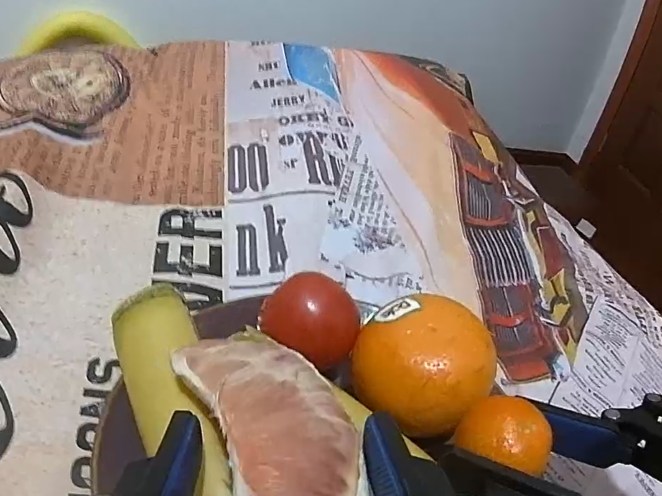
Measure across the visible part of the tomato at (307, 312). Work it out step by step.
True span: about 4.2 cm
Edges: (276, 291), (353, 343)
Apparent span = sqrt((353 - 276)^2 + (343 - 291)^2) = 93 px
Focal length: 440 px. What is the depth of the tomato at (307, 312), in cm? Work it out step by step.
Depth = focal length * true span / apparent span = 440 * 4.2 / 93 = 19.9 cm
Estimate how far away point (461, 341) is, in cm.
17.7
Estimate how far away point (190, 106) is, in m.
0.353
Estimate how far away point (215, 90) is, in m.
0.373
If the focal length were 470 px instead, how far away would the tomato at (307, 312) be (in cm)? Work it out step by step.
Depth = focal length * true span / apparent span = 470 * 4.2 / 93 = 21.2 cm
